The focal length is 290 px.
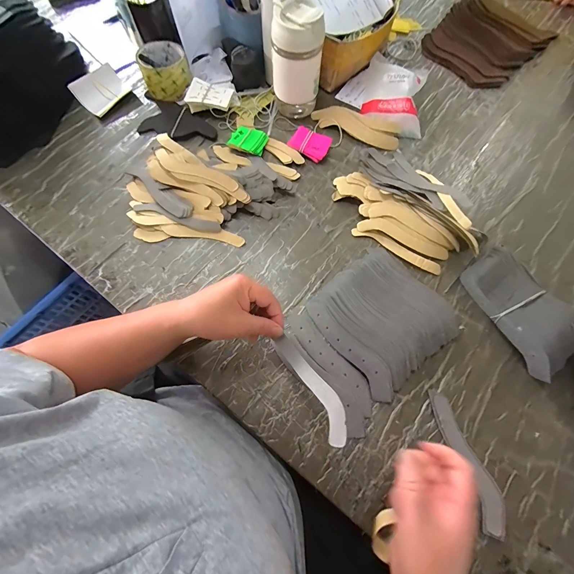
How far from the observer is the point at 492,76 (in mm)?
585

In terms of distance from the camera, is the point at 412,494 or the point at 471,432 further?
the point at 471,432

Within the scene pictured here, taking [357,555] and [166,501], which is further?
[357,555]

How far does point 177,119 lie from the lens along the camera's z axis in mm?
547

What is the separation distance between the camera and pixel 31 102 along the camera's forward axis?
1.859 ft

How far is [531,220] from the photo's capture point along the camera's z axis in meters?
0.482

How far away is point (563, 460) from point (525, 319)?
0.175 m

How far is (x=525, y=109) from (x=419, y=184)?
1.028ft

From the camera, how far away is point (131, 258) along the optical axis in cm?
45.5

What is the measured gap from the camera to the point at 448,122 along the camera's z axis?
559 millimetres

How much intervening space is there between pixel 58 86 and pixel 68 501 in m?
0.743

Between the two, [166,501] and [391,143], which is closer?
[166,501]

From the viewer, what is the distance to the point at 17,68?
488 millimetres

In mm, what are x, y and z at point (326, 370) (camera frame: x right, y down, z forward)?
(53, 113, 391)

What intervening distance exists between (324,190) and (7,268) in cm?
73.2

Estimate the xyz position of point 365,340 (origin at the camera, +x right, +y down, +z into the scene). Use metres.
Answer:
(0.106, 0.073, 0.392)

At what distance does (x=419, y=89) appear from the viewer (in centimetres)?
56.5

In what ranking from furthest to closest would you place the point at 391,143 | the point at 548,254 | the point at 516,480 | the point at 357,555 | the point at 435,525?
the point at 391,143, the point at 548,254, the point at 357,555, the point at 516,480, the point at 435,525

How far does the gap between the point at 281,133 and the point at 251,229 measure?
8.42 inches

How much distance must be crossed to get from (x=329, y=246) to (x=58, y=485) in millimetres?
402

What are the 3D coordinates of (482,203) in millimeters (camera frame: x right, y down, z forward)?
(336, -142, 495)

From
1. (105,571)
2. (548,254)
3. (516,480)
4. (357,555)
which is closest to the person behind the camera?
(105,571)

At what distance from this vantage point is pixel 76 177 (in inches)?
20.22
